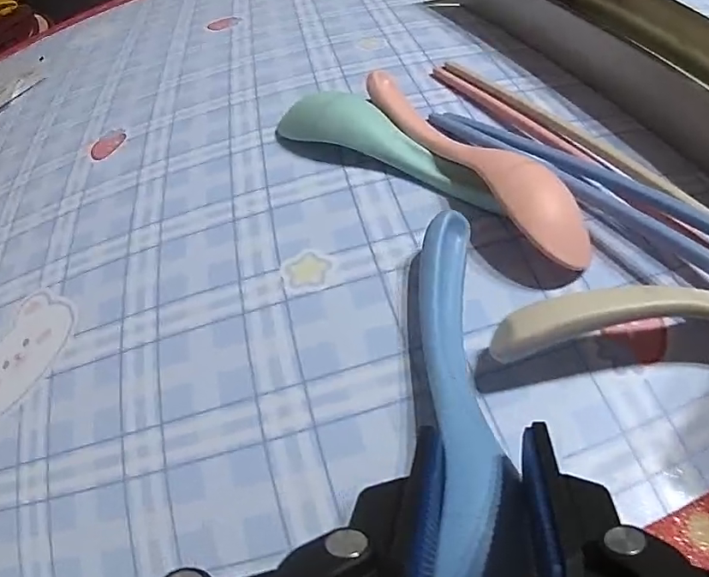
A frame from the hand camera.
Query: Is the spot at pixel (x=608, y=421) less than 9 cm from the camera? Return a boolean.
Result: False
Query: Is the blue spoon at (x=447, y=314) less than 10 cm from the camera? Return a boolean.
Result: False
Query: Is the spot at pixel (x=358, y=481) less than 32 cm from the camera? Return a boolean.
Result: True
Query: Is the spot at pixel (x=161, y=453) less than 30 cm from the camera? Return a boolean.
Result: True
